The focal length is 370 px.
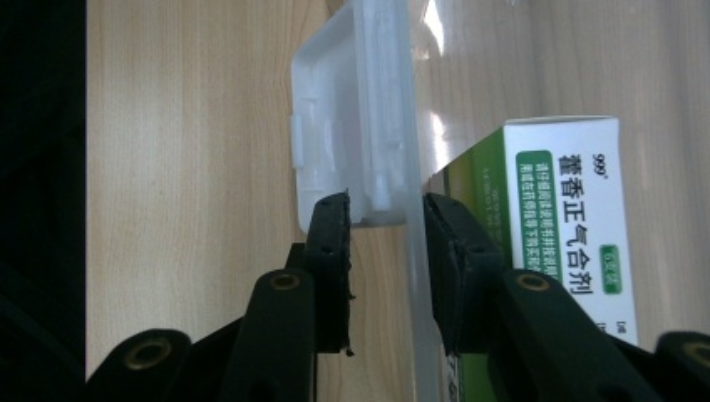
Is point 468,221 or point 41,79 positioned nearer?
point 468,221

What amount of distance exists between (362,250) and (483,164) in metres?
0.103

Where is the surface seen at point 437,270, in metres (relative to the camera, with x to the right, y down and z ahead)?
(0.019, 0.016, 0.083)

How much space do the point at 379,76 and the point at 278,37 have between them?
0.134 meters

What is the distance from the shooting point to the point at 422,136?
18.5cm

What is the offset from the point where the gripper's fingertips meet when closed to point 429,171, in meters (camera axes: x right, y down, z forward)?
(0.029, -0.021, 0.071)

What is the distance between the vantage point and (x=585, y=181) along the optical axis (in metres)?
0.090

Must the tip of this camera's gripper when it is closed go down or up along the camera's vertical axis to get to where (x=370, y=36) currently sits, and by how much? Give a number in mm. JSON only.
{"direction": "up", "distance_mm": 43}

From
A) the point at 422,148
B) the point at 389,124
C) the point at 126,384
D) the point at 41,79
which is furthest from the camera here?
the point at 41,79

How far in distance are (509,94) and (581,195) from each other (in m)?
0.112

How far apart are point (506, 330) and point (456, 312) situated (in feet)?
0.038

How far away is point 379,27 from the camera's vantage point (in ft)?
0.265

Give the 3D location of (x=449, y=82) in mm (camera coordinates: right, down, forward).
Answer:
(49, -61, 187)

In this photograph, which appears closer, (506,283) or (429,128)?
(506,283)

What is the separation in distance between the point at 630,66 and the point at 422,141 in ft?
0.375

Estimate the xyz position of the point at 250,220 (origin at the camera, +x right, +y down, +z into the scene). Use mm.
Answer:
(-52, 10, 183)

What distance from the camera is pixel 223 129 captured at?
0.615ft

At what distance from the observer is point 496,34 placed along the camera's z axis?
0.621 ft

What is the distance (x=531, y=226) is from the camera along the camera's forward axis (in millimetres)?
92

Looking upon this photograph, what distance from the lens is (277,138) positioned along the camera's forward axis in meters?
0.186

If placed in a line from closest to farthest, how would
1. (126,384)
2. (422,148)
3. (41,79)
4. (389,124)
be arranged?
(126,384), (389,124), (422,148), (41,79)

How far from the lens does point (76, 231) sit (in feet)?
0.788

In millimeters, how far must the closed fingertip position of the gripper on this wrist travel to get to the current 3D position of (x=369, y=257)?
71

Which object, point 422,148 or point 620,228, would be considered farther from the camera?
point 422,148

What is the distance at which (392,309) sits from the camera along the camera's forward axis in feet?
0.583

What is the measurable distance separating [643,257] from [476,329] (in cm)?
15.6

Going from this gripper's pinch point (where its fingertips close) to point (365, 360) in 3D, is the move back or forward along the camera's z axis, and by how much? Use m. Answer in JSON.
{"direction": "forward", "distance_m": 0.064}
